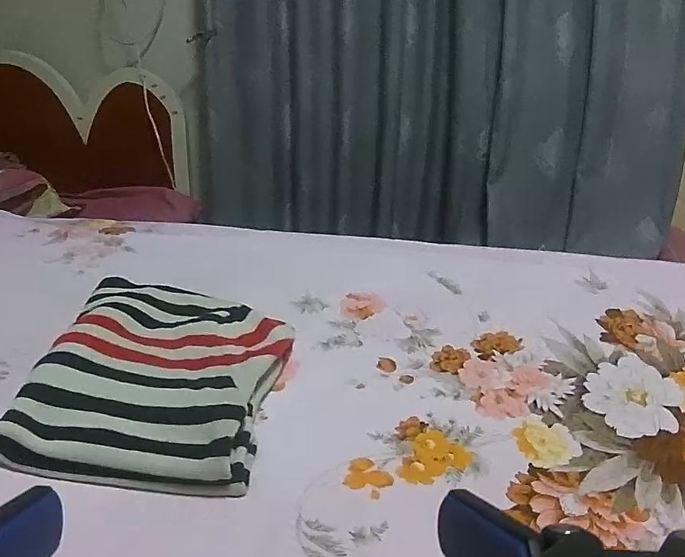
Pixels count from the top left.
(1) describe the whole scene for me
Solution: A folded knit item with white, black and red stripes lies on the left of a bed covered with a pale floral sheet. Behind it are a grey-blue curtain and, at the left, a reddish-brown headboard with a cream border and some pink bedding. Two dark blue gripper fingers show at the bottom edge.
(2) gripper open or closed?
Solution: Open, fingers wide apart
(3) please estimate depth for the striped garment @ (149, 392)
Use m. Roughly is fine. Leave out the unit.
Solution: 0.5
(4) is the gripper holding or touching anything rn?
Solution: No, the gripper isn't holding anything; nothing is between its fingers.
